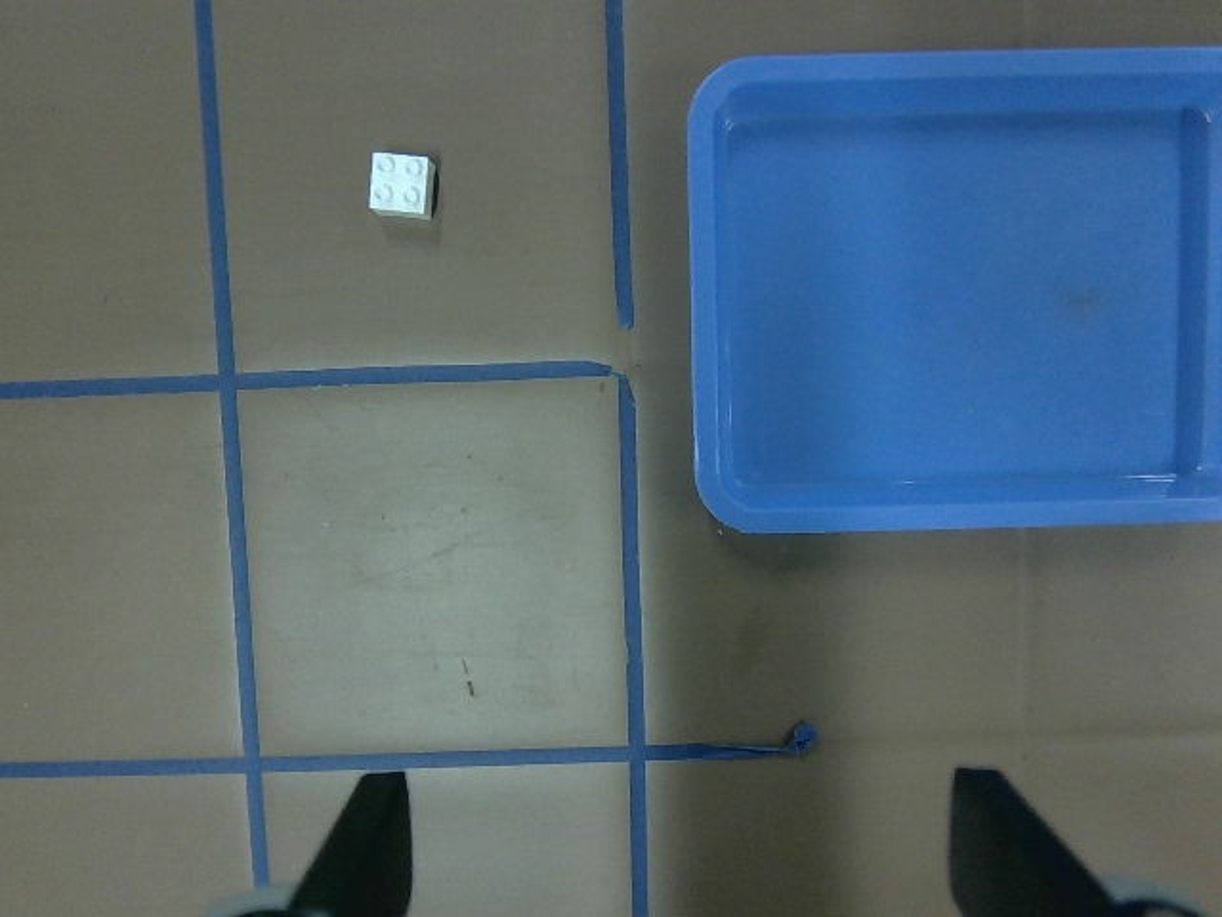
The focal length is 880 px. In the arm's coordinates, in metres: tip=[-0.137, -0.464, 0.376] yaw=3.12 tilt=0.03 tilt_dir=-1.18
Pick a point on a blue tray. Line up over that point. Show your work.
Blue tray: pixel (957, 323)
Going straight down, the gripper lands at: (645, 510)
Gap right in the picture ~ 0.187 m
Gap up in the picture ~ 0.111 m
Picture right, in the arm's axes = (cos(yaw), sin(yaw)) = (cos(3.12), sin(3.12)) = (-1.000, 0.022)
Picture up, in the arm's axes = (-sin(yaw), cos(yaw)) = (-0.022, -1.000)
Move = gap right * picture right + gap up * picture up = 0.187 * (-1.000, 0.022) + 0.111 * (-0.022, -1.000) = (-0.189, -0.107) m
New position = tip + move = (-0.137, -0.464) + (-0.189, -0.107) = (-0.326, -0.571) m
Length of the move = sqrt((-0.189)**2 + (-0.107)**2) = 0.217 m
Lined up before the move (within 0.02 m)? 0.217 >= 0.02, so no
